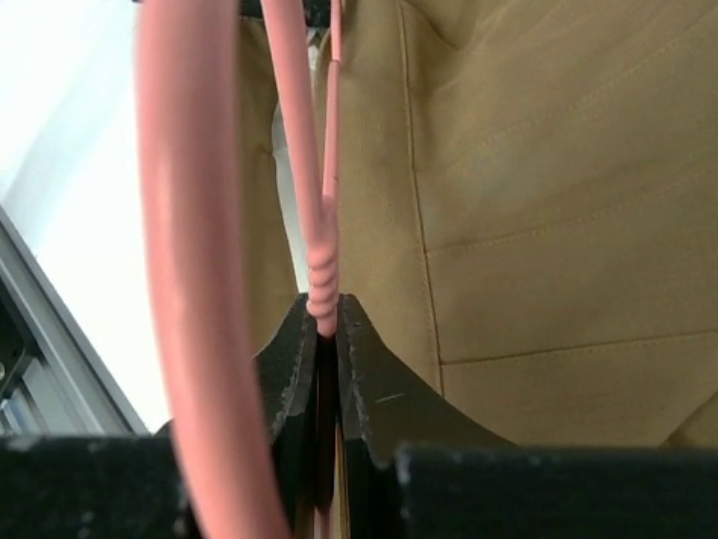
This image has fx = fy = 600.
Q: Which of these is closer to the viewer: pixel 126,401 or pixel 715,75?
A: Pixel 715,75.
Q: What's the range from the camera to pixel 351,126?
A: 289 millimeters.
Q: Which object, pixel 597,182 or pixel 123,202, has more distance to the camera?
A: Pixel 123,202.
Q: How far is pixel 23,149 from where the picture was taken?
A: 528 millimeters.
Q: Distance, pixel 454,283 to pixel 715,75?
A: 137 millimeters.
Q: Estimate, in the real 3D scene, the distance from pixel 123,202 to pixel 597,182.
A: 322 millimeters.
